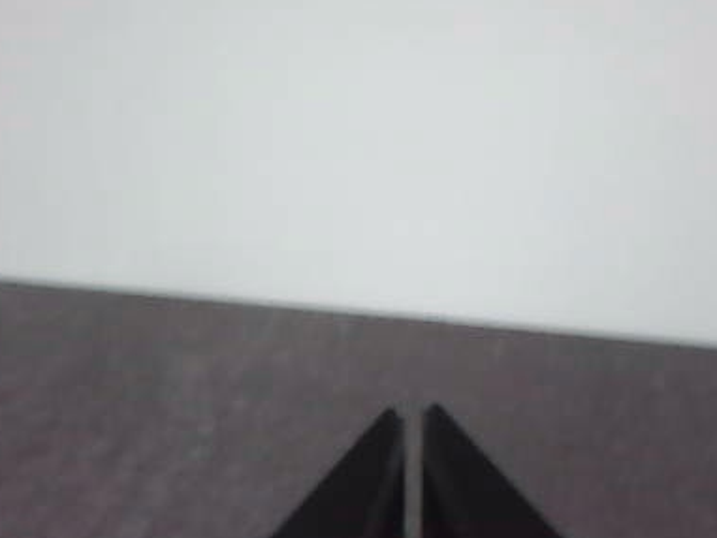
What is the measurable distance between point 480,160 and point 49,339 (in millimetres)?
398

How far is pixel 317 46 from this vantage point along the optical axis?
699mm

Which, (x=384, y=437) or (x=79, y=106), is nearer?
(x=384, y=437)

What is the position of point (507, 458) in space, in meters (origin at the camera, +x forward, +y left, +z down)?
(0.605, -0.106, 0.135)

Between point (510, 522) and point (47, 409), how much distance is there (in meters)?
0.615

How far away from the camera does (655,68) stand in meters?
0.664

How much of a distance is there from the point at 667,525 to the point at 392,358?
0.874 feet

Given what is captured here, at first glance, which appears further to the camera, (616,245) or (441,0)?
(616,245)

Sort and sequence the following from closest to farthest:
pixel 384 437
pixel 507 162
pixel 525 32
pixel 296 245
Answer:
pixel 384 437
pixel 525 32
pixel 507 162
pixel 296 245

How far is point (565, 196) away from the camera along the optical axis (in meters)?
0.721

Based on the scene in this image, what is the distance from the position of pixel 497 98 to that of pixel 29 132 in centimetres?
41.7

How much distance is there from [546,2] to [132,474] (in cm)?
46.3

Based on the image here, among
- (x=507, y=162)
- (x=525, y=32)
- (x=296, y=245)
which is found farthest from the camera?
(x=296, y=245)

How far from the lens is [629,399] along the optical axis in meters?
0.677

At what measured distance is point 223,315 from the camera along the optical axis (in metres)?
0.794

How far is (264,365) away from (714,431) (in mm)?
359

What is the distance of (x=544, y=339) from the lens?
0.768 m

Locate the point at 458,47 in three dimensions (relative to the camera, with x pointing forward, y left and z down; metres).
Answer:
(0.681, -0.081, -0.181)

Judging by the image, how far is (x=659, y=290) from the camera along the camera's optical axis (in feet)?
2.441

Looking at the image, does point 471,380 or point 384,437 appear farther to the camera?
point 471,380

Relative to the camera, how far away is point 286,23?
0.695 meters

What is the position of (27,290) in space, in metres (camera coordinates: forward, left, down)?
(0.827, 0.312, 0.020)

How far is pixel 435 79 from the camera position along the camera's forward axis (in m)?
0.696
